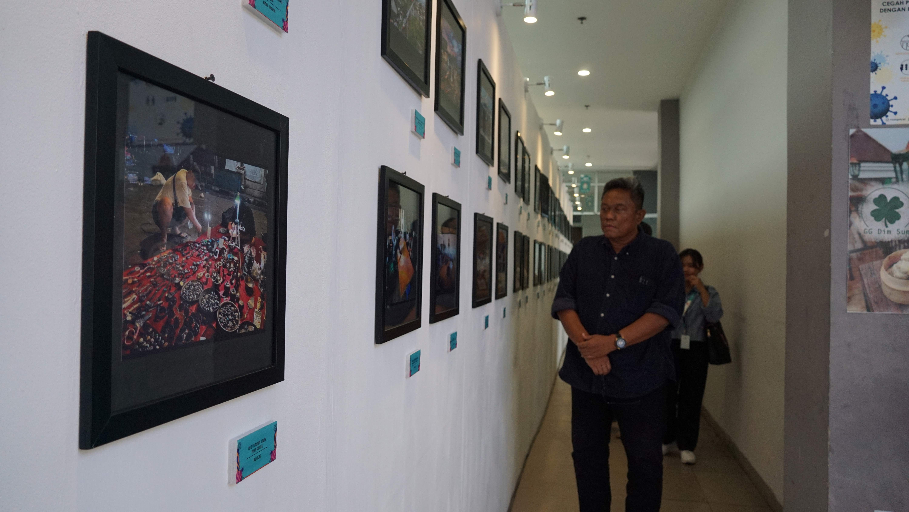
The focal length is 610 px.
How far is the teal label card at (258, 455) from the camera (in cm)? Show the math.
Edge pixels: (276, 421), (236, 482)
True size ≈ 13.4 cm
Size in pixels = √((276 − 236)² + (482 − 421)²) = 73 px
Distance from the camera = focal length × true size / size in pixels = 610 × 13.4 / 73 = 112.0 cm
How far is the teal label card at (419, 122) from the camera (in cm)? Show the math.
Edge pixels: (413, 109), (424, 138)
True size ≈ 11.1 cm
Size in pixels = √((424 − 413)² + (138 − 109)²) = 31 px
Distance from the camera = focal length × true size / size in pixels = 610 × 11.1 / 31 = 218.4 cm
